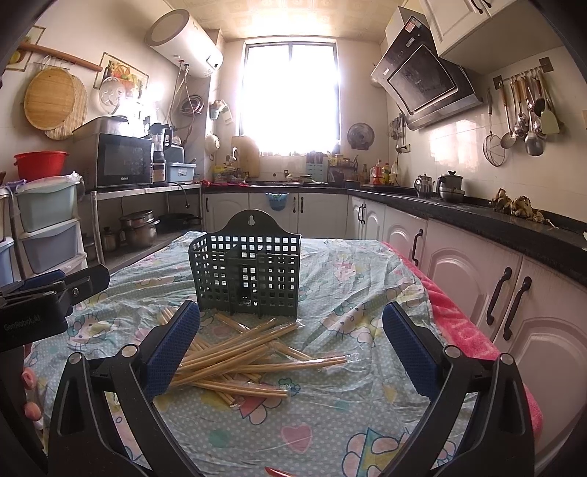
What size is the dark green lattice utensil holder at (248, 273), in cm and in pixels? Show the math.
True size ≈ 17.5 cm
Edges: (241, 312), (246, 209)
Size in the image = √((246 − 241)² + (312 − 209)²) = 103 px
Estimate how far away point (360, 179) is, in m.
2.13
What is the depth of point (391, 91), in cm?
139.3
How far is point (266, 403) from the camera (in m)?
0.18
